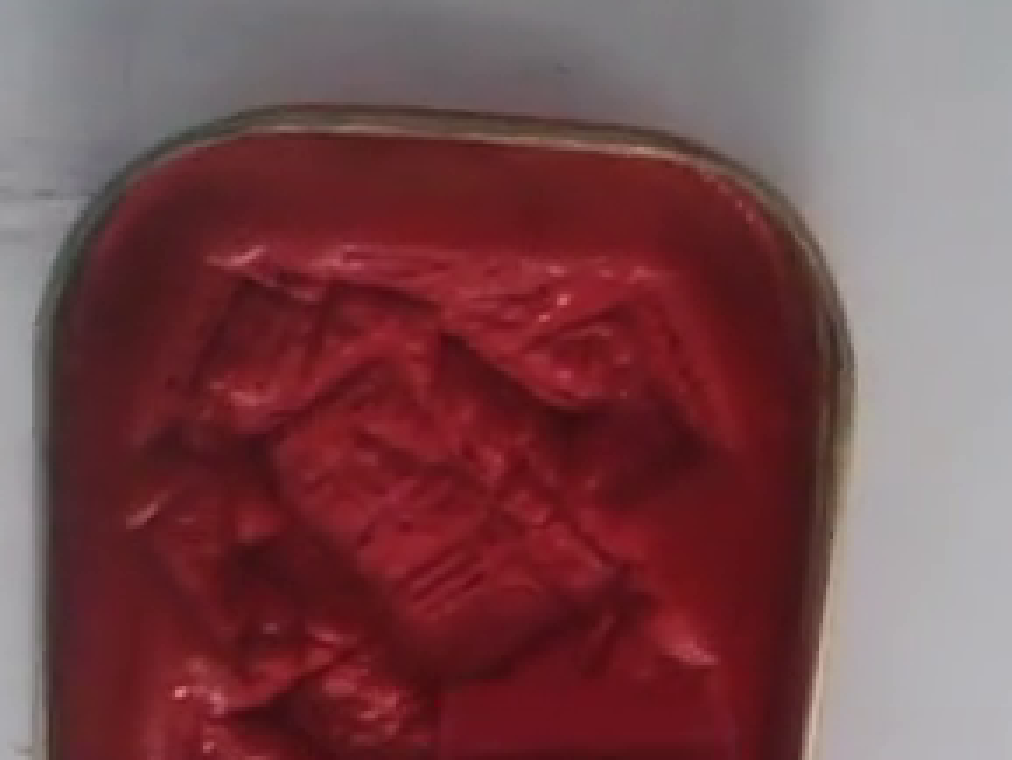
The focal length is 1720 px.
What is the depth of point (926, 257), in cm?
19.6
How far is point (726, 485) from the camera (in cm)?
19.3
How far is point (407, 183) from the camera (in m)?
0.183
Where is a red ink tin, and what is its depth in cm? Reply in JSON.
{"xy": [428, 404], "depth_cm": 19.1}
